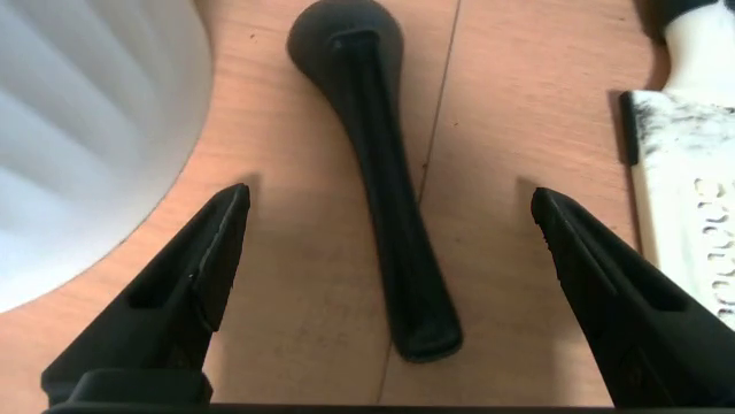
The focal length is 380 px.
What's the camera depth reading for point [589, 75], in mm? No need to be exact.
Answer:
169
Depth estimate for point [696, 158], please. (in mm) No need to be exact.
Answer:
146
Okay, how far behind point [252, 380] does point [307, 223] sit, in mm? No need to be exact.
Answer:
22
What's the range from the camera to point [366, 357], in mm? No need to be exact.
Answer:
130
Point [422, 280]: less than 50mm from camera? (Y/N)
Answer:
N
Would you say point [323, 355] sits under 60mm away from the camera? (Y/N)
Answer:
N
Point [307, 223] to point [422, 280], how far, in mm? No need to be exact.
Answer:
50
